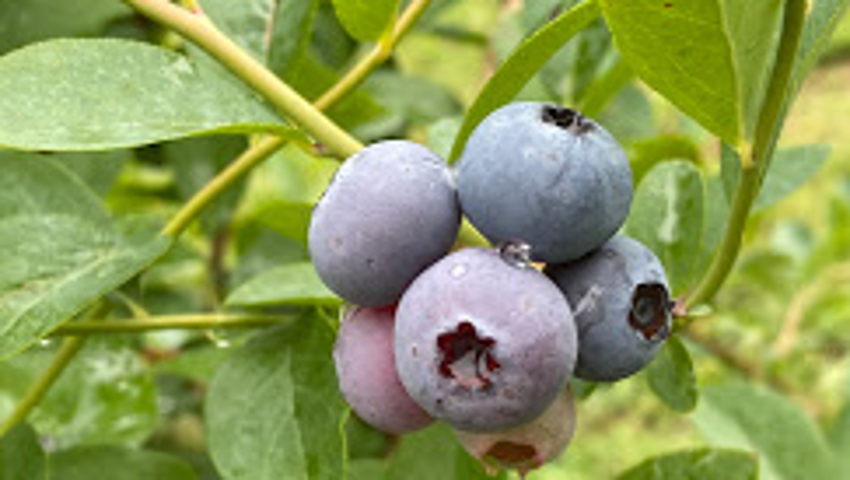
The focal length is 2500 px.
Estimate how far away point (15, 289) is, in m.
0.23
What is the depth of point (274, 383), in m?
0.24
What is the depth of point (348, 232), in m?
0.20
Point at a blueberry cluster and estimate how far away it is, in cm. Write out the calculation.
Position in the image: (491, 296)
Edge pixels: (344, 397), (631, 169)
Size in pixels = sqrt((631 - 344)^2 + (397 - 169)^2) = 367 px
Real size: about 3.0 cm
Depth = focal length * real size / size in pixels = 2500 * 3.0 / 367 = 20.4 cm
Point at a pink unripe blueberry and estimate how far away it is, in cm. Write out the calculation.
Position in the image: (484, 341)
Edge pixels: (418, 278), (550, 404)
Size in pixels = sqrt((550 - 418)^2 + (404 - 278)^2) = 182 px
Real size: about 1.4 cm
Depth = focal length * real size / size in pixels = 2500 * 1.4 / 182 = 19.2 cm
